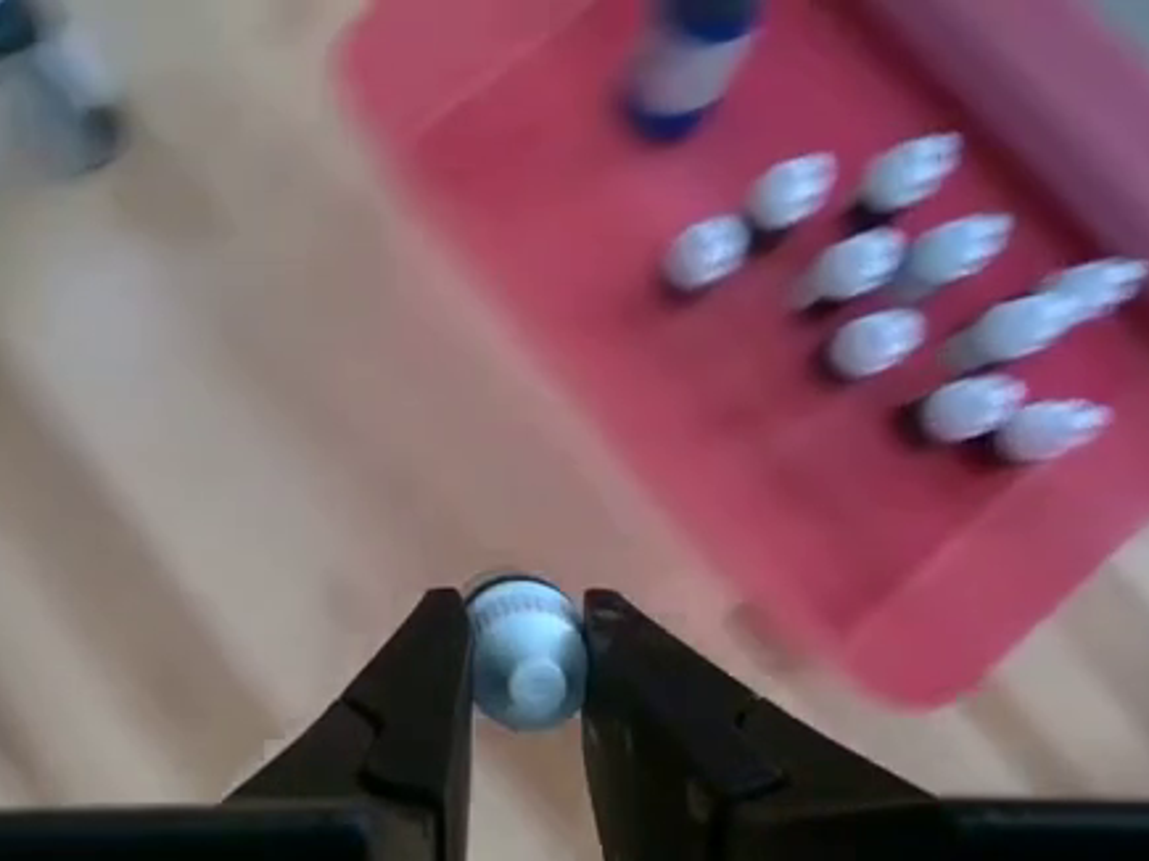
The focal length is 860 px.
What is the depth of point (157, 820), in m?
0.04
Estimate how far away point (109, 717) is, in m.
0.29
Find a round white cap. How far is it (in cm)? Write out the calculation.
Location: (519, 658)
Edge pixels: (523, 578), (533, 731)
Span in the image = √((533 − 523)² + (731 − 578)²) = 153 px
Real span ≈ 1.8 cm
Depth = focal length × real span / span in the image = 860 × 1.8 / 153 = 10.1 cm
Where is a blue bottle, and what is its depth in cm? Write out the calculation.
Location: (682, 59)
Edge pixels: (642, 45), (731, 79)
Span in the image = √((731 − 642)² + (79 − 45)²) = 95 px
Real span ≈ 3.1 cm
Depth = focal length × real span / span in the image = 860 × 3.1 / 95 = 28.1 cm
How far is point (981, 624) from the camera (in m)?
0.27
